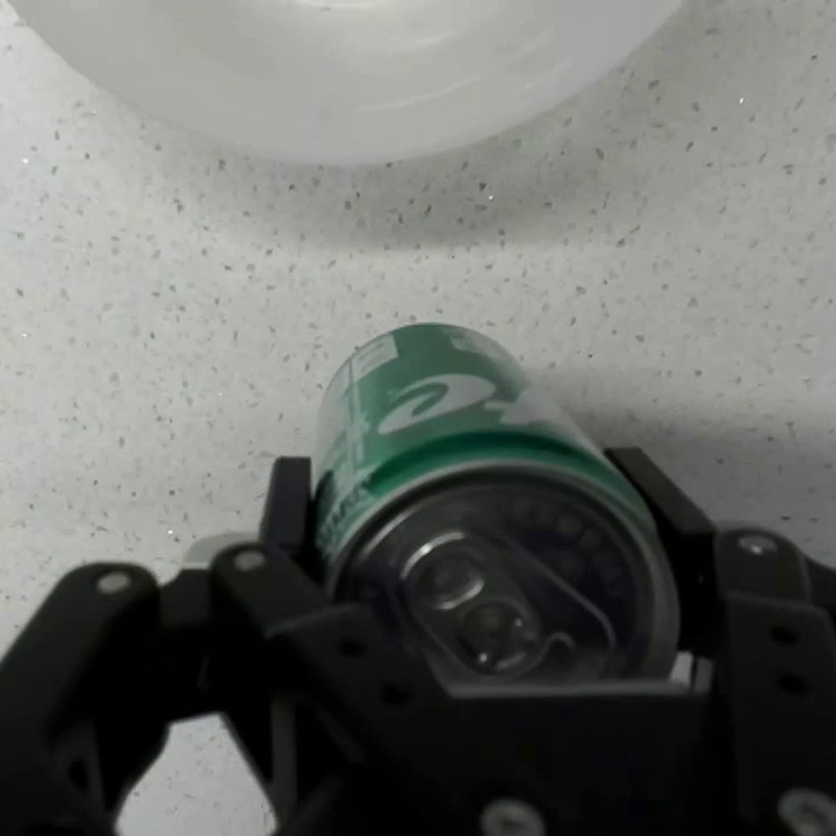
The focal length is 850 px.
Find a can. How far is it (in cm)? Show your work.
Position in the image: (482, 518)
Edge pixels: (314, 512), (639, 496)
Span in pixels = sqrt((639 - 314)**2 + (512 - 496)**2) = 325 px
Physical span ~ 5.3 cm
Depth = focal length * physical span / span in pixels = 850 * 5.3 / 325 = 13.9 cm
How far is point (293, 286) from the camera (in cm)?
29.5
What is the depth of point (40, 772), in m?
0.09
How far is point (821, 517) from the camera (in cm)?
30.9
